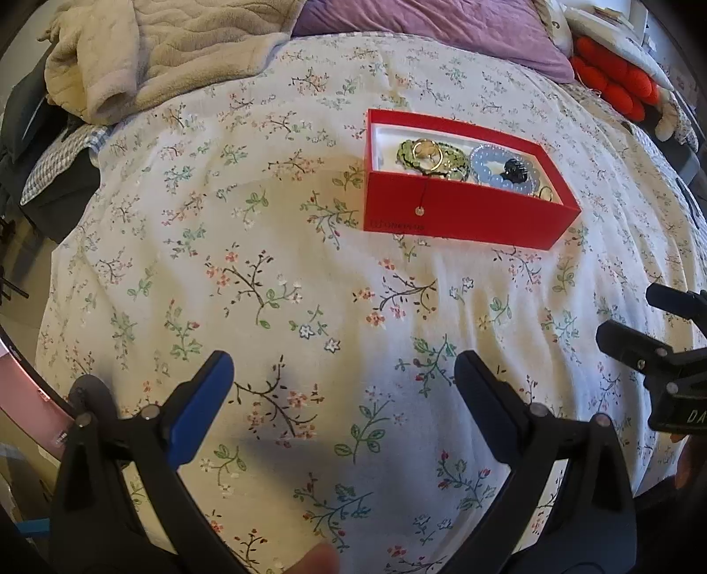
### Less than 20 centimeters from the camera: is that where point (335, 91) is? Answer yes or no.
No

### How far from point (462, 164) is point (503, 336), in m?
0.14 meters

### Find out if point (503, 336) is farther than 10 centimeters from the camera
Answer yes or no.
Yes

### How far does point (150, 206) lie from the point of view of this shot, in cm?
24 centimeters

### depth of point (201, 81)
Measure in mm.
317 millimeters

